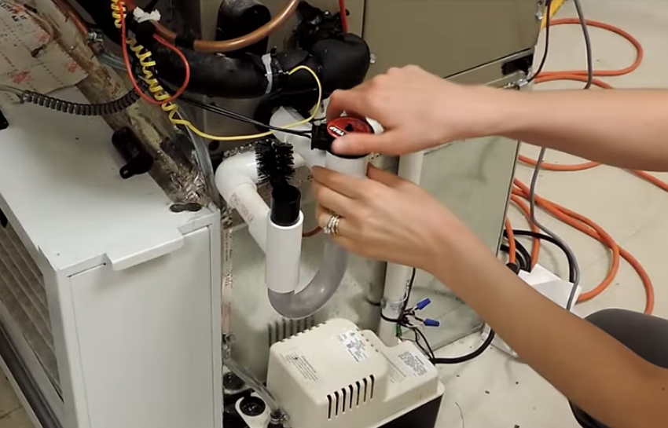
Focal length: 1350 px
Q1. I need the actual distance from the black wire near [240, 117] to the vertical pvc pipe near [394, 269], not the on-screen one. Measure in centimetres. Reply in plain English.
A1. The vector from the black wire near [240, 117] to the vertical pvc pipe near [394, 269] has a length of 39.1 centimetres.

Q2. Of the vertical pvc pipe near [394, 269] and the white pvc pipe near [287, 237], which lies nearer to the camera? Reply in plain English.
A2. Measured from the camera, the closer of the vertical pvc pipe near [394, 269] and the white pvc pipe near [287, 237] is the white pvc pipe.

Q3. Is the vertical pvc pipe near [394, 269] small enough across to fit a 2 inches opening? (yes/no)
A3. Yes.

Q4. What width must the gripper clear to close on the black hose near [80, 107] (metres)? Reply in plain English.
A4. A grasp on the black hose near [80, 107] requires a jaw opening of about 0.011 metres.

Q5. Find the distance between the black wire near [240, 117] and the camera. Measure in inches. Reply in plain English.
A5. The camera sees the black wire near [240, 117] at a depth of 51.2 inches.

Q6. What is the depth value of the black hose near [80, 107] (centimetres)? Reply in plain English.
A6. Relative to the camera, the black hose near [80, 107] sits at a depth of 136.1 centimetres.

